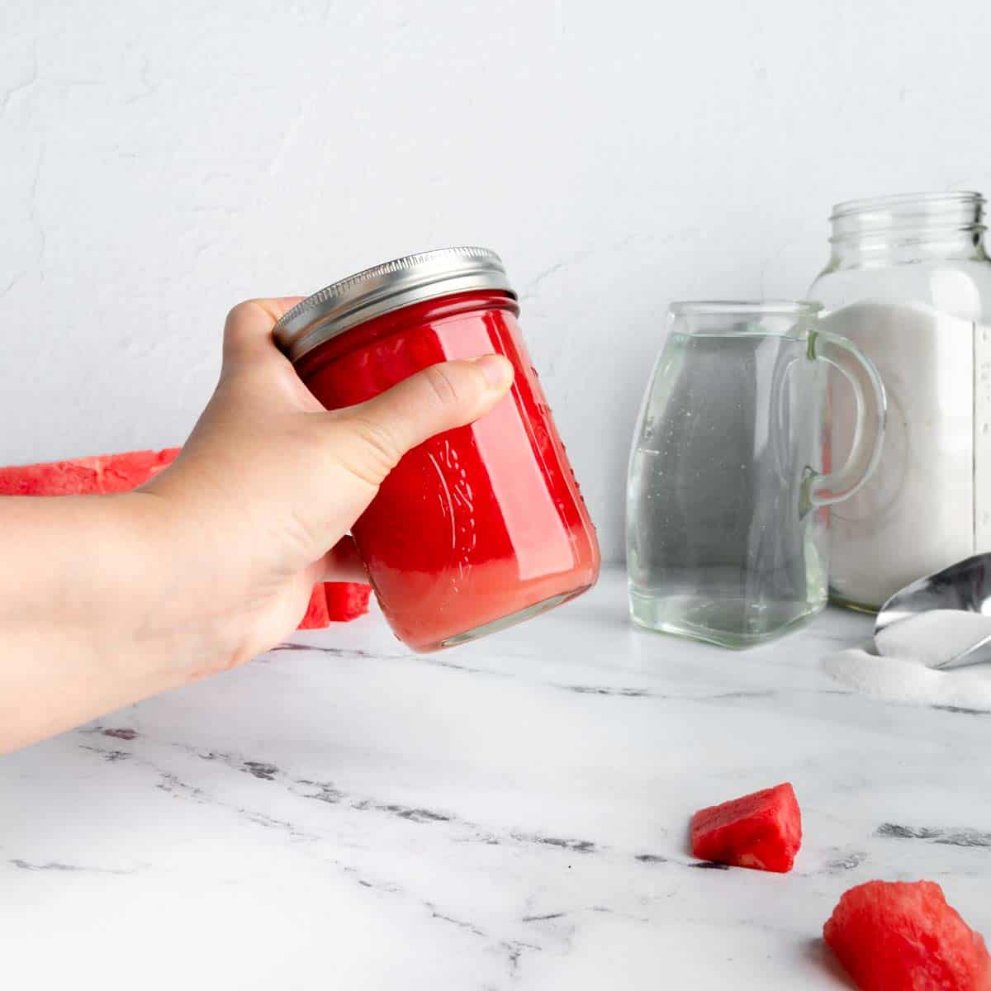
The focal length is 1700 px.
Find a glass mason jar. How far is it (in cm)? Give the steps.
Position in the image: (462, 480)
Edge pixels: (386, 263), (507, 625)
Size in pixels = √((507 − 386)² + (625 − 263)²) = 382 px
Actual size ≈ 13.0 cm
Distance = focal length × actual size / size in pixels = 1700 × 13.0 / 382 = 57.9 cm
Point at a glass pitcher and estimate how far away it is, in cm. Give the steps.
Position in the image: (742, 469)
Edge pixels: (704, 638), (778, 302)
Size in pixels = √((778 − 704)² + (638 − 302)²) = 344 px
Actual size ≈ 15.6 cm
Distance = focal length × actual size / size in pixels = 1700 × 15.6 / 344 = 77.1 cm
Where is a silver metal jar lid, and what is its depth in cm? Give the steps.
Position in the image: (386, 293)
Edge pixels: (273, 331), (497, 256)
Size in pixels = √((497 − 273)² + (331 − 256)²) = 236 px
Actual size ≈ 7.9 cm
Distance = focal length × actual size / size in pixels = 1700 × 7.9 / 236 = 56.9 cm
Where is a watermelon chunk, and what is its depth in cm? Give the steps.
Position in the image: (750, 831)
Edge pixels: (692, 839), (801, 822)
Size in pixels = √((801 − 692)² + (839 − 822)²) = 110 px
Actual size ≈ 3.5 cm
Distance = focal length × actual size / size in pixels = 1700 × 3.5 / 110 = 54.1 cm
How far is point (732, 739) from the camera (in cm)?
64.0
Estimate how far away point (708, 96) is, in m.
0.869
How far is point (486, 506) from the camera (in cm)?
57.4
